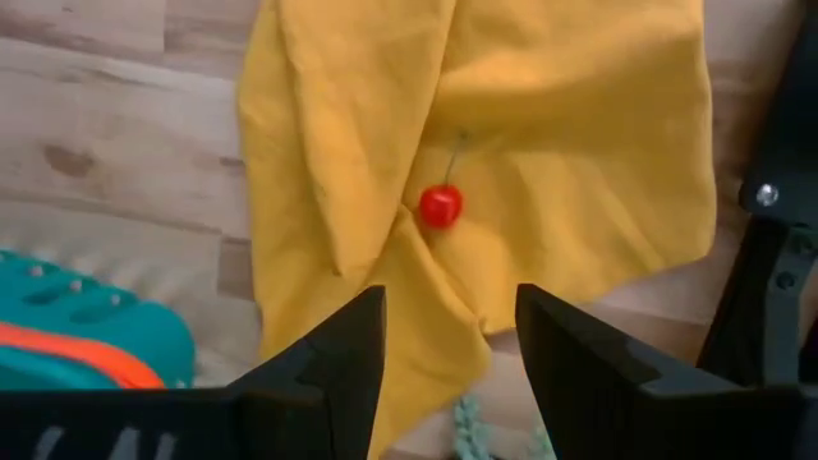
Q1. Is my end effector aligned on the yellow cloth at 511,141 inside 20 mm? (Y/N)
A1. N

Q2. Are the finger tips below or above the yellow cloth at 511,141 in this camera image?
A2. below

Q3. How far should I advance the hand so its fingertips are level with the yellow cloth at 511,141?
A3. approximately 13.8 cm

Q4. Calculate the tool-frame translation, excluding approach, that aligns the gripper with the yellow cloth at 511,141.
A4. 4.2 cm to the right and 2.1 cm up

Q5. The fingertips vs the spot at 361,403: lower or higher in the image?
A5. higher

